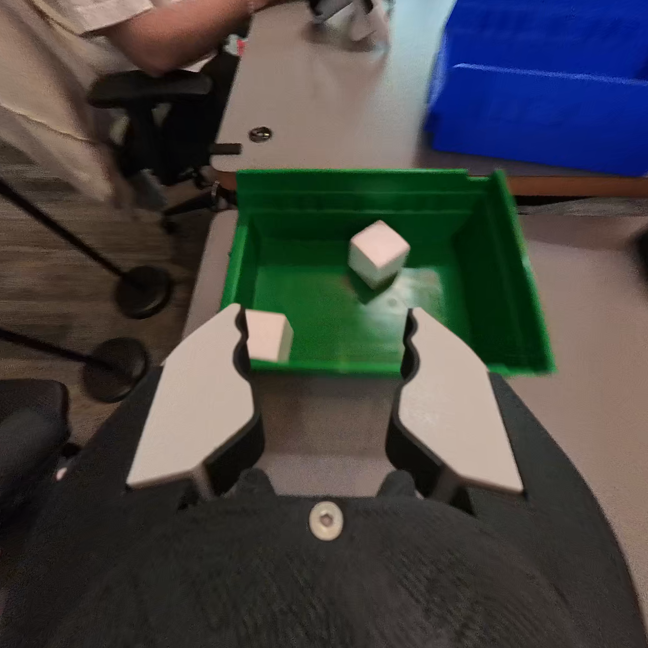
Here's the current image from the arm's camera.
the spot at pixel (147,307) depth value (cm) = 113.6
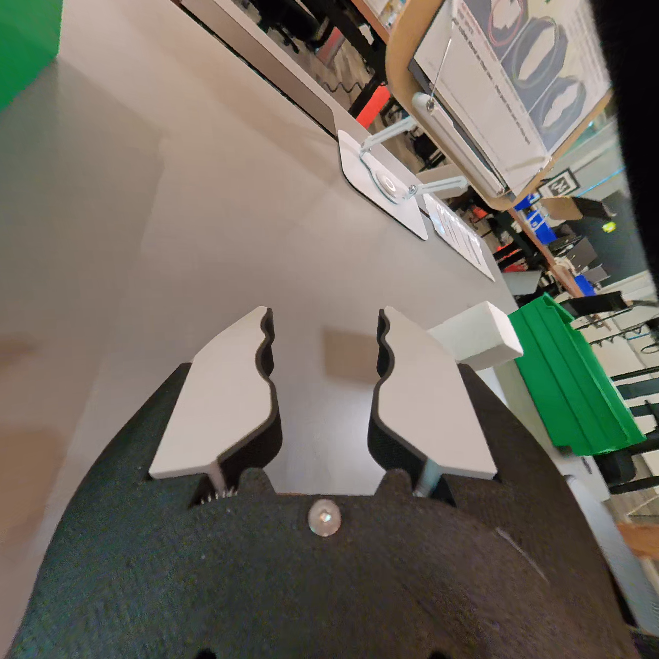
the spot at pixel (21,344) depth value (cm) = 12.5
